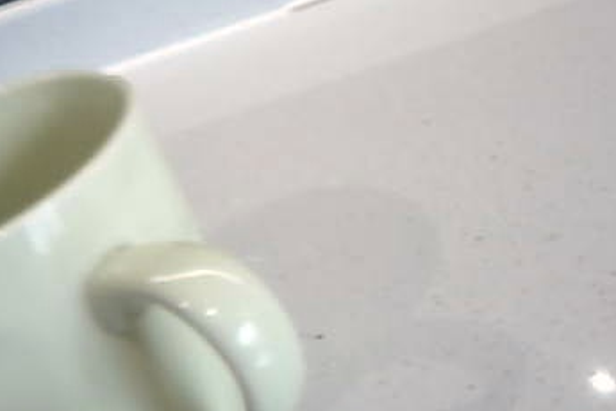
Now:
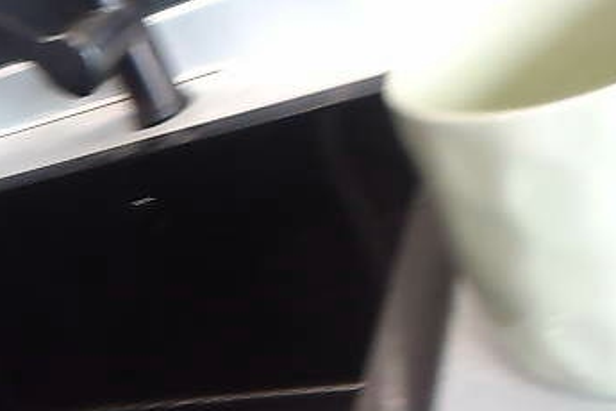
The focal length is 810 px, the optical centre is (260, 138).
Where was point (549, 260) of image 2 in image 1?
out of view
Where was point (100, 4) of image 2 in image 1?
out of view
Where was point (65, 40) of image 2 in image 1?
out of view
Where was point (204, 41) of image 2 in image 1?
out of view
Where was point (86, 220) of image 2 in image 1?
out of view
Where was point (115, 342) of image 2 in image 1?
out of view
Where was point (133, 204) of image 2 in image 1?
out of view
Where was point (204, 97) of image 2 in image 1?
out of view
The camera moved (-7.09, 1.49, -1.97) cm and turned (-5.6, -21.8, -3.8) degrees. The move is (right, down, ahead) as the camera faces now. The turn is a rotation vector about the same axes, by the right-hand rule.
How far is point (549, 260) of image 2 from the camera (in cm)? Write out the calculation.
Match in image 1: out of view, so can't triangulate
Estimated depth ≈ 19.3 cm
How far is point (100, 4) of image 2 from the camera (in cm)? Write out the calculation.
Match in image 1: out of view, so can't triangulate
Estimated depth ≈ 55.4 cm
